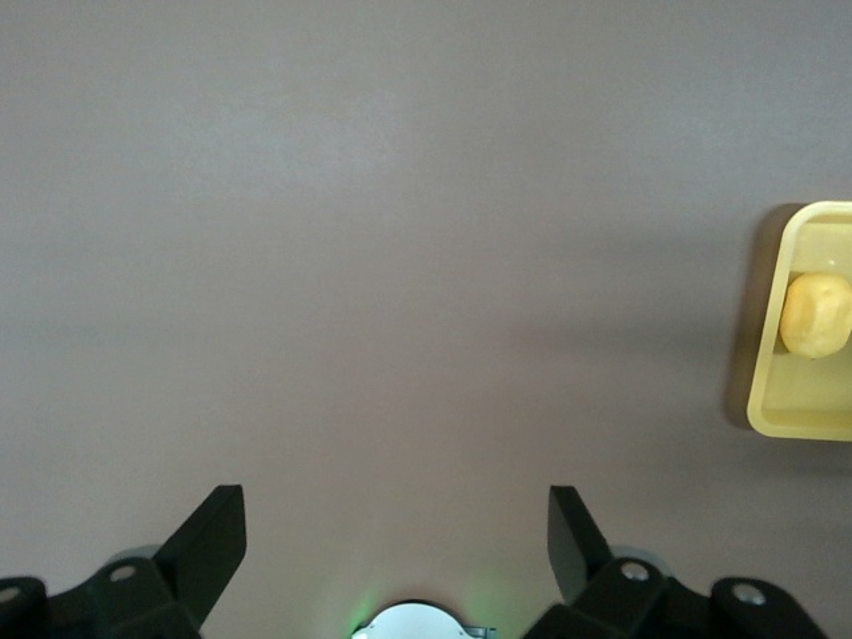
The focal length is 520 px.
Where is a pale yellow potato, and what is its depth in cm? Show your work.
Location: (818, 305)
Edges: (816, 273), (816, 357)
Span in the image = 357 − 273 = 84 px
Real span ≈ 8.8 cm
Distance = focal length × real span ÷ span in the image = 520 × 8.8 ÷ 84 = 54.5 cm
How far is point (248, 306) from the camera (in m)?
0.615
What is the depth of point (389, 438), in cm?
64.0
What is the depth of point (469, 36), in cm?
52.2
